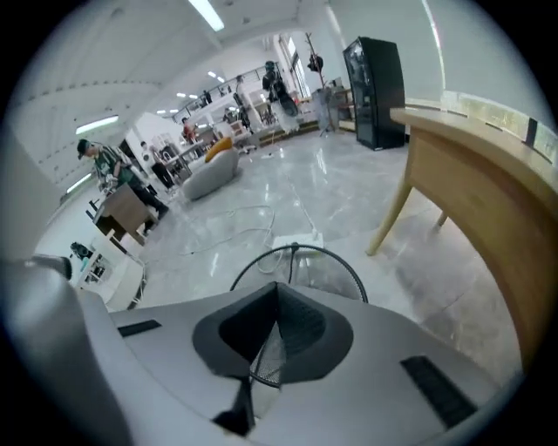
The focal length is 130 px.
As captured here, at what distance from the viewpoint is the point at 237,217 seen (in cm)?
90.9

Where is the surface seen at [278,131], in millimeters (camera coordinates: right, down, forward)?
(-15, -2090, 2792)

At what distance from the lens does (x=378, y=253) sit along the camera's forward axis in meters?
0.421

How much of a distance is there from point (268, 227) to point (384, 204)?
632mm

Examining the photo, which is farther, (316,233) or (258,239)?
(258,239)

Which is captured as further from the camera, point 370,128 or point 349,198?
point 370,128

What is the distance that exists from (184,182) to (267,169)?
1007mm

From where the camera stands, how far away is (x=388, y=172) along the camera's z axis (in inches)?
29.38

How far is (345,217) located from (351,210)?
2.41 inches

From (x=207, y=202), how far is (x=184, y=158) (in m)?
3.422

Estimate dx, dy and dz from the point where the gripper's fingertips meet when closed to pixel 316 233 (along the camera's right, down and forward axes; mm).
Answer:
(166, 7, 434)

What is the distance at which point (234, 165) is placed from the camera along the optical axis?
157.3cm

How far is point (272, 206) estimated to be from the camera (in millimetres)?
869

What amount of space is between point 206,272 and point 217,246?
0.549ft

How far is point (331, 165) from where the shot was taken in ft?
3.470

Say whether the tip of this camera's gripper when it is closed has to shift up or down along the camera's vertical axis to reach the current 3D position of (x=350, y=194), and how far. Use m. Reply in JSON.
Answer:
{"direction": "up", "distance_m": 0.199}

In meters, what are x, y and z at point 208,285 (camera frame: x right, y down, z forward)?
(-0.342, 0.319, 0.557)

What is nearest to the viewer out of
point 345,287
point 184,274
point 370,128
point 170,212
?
point 345,287

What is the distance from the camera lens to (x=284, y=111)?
2.213 metres

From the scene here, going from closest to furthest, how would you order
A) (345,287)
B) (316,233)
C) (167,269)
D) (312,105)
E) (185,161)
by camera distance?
(345,287), (316,233), (167,269), (312,105), (185,161)

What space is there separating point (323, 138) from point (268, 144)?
1383mm

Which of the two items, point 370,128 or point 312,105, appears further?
point 312,105

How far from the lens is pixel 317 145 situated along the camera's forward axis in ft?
5.260

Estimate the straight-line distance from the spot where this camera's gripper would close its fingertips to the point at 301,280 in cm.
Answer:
39.6

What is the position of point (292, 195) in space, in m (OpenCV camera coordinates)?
(0.091, -0.165, 0.883)

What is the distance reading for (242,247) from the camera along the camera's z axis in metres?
0.675

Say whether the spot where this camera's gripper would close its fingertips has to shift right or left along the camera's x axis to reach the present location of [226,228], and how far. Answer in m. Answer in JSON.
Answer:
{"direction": "left", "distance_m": 0.351}
